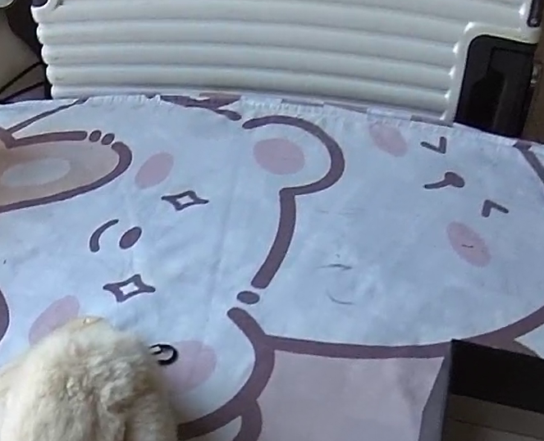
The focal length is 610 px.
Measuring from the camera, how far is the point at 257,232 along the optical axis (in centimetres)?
46.0

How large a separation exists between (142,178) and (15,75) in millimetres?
276

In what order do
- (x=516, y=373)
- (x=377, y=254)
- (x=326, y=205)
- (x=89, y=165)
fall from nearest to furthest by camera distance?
1. (x=516, y=373)
2. (x=377, y=254)
3. (x=326, y=205)
4. (x=89, y=165)

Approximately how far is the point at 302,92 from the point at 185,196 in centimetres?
17.7

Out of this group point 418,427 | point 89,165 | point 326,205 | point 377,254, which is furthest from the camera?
point 89,165

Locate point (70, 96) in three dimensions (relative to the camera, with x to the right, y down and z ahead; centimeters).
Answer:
(-21.2, -14.2, 63.2)

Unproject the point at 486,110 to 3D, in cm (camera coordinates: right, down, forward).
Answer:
(20.9, -11.5, 57.3)

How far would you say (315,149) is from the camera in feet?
1.774

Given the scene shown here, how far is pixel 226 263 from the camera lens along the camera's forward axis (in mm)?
435

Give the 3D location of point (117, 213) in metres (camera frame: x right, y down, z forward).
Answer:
(-0.122, -0.008, 0.482)

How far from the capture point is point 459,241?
0.458 meters

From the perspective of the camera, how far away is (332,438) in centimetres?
32.8

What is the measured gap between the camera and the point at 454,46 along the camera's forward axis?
1.753ft

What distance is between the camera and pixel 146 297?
1.338ft

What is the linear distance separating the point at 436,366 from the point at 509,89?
0.319m

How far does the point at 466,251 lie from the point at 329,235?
10.5 centimetres

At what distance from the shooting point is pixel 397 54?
0.551 metres

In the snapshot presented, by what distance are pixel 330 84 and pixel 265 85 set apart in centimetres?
6.3

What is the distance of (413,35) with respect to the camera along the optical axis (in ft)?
1.759

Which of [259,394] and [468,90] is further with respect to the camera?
[468,90]

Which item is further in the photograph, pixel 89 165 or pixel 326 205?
pixel 89 165

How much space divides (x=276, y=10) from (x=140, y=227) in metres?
0.239

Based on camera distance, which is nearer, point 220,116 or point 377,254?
point 377,254
